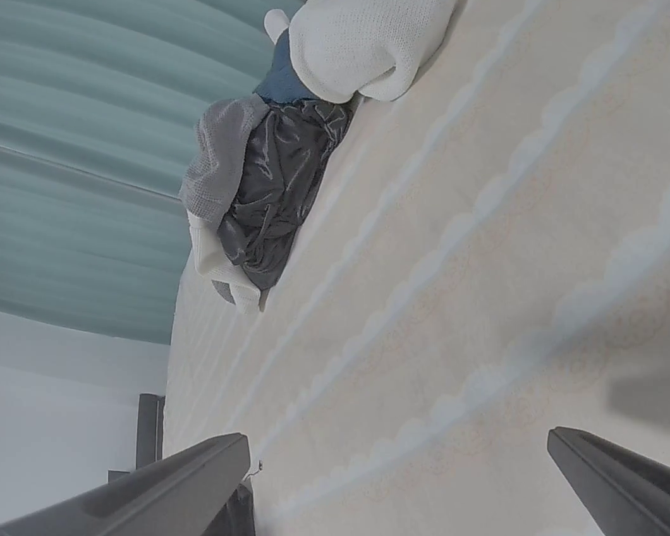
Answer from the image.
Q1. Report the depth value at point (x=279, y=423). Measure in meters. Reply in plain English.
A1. 0.318 m or so.

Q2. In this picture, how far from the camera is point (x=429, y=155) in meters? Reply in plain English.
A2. Roughly 0.209 m from the viewpoint.

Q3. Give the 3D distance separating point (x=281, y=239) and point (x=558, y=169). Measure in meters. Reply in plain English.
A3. That's roughly 0.312 m.

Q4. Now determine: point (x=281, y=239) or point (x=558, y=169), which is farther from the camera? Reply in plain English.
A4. Point (x=281, y=239) lies farther out.

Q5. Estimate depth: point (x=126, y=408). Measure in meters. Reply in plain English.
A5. That's 2.446 m.

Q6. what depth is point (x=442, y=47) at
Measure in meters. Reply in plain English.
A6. 0.224 m.

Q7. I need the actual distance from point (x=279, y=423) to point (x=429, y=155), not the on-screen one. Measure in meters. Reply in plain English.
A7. approx 0.285 m

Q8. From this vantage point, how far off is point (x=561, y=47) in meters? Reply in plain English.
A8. 0.129 m from the camera.

